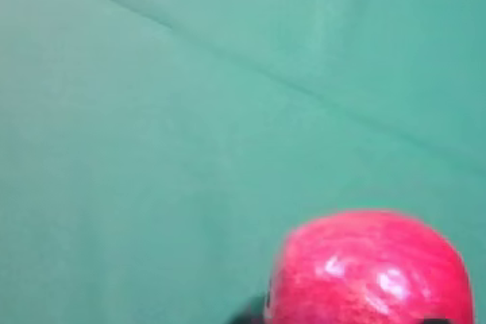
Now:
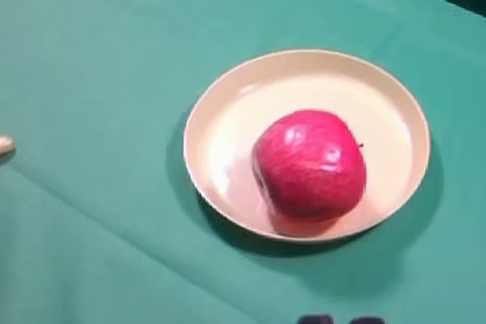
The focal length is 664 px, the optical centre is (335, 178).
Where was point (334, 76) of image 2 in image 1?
out of view
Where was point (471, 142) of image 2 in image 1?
out of view
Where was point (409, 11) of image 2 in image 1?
out of view
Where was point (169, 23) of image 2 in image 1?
out of view
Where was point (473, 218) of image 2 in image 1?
out of view
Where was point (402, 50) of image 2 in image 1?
out of view
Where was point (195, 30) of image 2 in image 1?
out of view
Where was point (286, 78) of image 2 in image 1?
out of view
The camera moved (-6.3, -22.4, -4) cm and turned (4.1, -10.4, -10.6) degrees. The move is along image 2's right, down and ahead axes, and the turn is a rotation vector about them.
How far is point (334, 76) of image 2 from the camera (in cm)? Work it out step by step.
In image 1: out of view, so can't triangulate
Depth by eye ≈ 51.0 cm
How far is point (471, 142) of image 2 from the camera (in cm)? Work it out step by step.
In image 1: out of view, so can't triangulate
Depth by eye ≈ 50.3 cm
